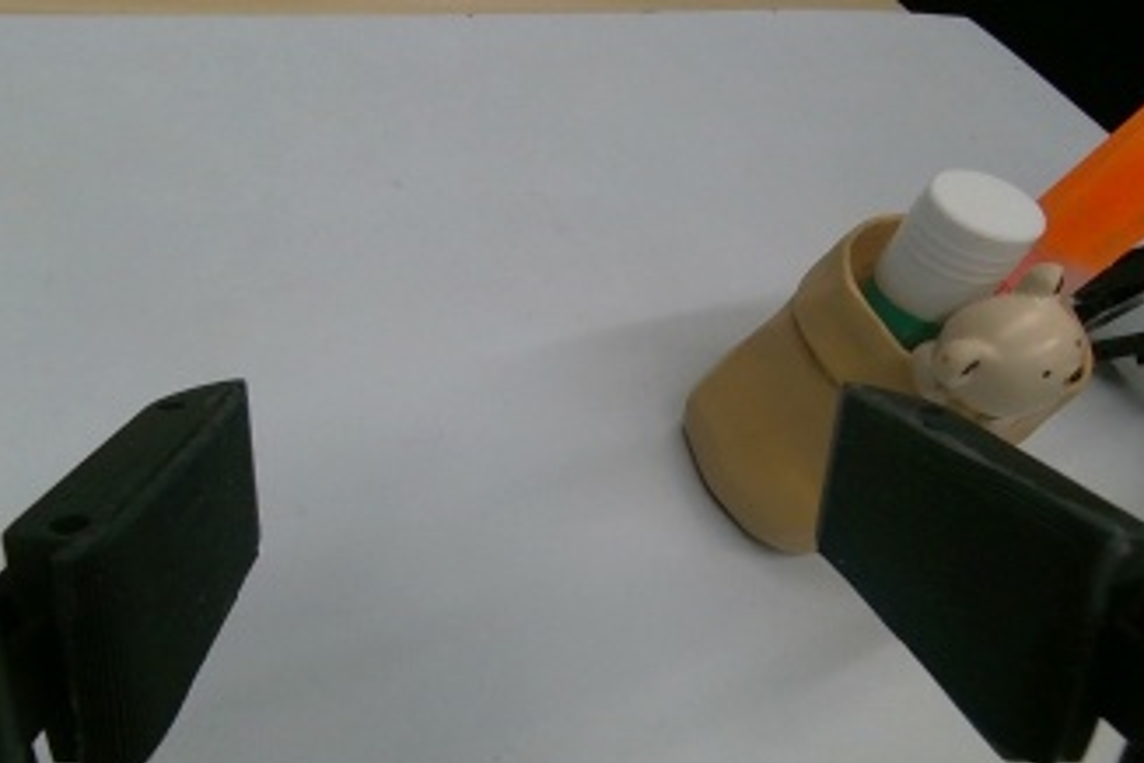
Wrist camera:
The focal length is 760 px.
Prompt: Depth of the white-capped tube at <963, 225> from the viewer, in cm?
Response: 16.4 cm

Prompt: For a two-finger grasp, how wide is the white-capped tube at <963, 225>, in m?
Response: 0.025 m

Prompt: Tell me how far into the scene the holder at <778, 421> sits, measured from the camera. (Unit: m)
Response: 0.208 m

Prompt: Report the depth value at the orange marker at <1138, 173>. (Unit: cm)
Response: 18.2 cm

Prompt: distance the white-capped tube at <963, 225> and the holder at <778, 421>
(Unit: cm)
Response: 6.6 cm

